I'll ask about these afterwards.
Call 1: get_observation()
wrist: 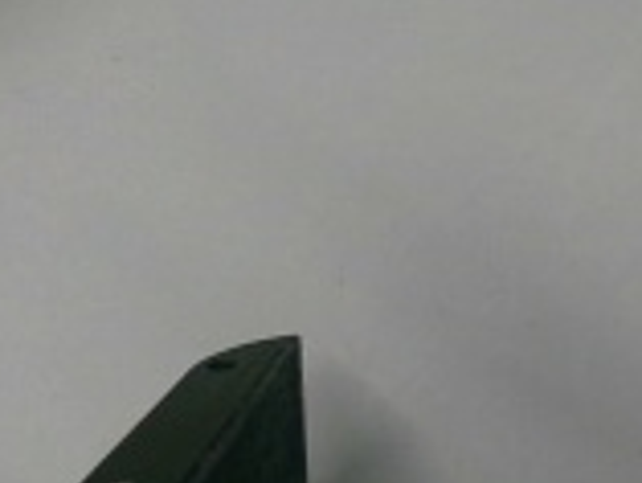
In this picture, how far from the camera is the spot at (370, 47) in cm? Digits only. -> 15.0
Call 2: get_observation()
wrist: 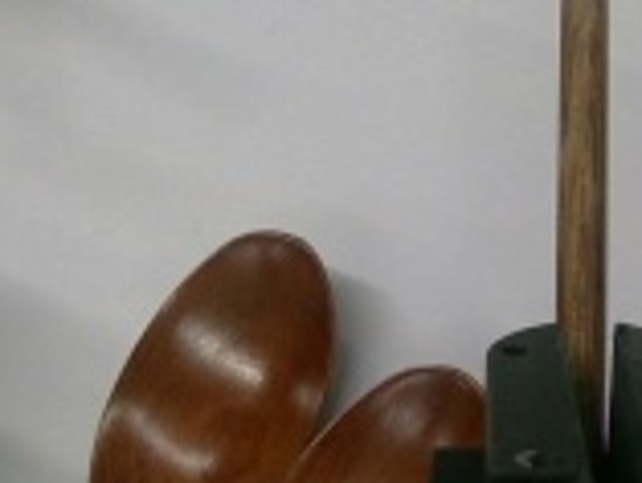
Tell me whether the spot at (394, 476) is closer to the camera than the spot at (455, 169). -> Yes
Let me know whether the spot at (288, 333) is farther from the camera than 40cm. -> No
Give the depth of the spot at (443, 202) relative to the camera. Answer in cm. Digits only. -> 20.4
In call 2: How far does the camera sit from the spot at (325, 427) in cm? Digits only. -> 17.8
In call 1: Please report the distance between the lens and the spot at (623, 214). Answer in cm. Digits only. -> 12.3
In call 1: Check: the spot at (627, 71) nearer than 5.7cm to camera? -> No
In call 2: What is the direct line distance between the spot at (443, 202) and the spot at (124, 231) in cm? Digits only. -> 7.5
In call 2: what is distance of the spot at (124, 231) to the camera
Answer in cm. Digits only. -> 22.0
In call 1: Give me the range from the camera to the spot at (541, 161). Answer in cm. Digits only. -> 13.1
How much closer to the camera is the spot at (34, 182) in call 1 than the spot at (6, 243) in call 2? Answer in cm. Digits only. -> 8.4
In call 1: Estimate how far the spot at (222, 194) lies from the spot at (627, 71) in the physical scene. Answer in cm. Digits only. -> 6.6
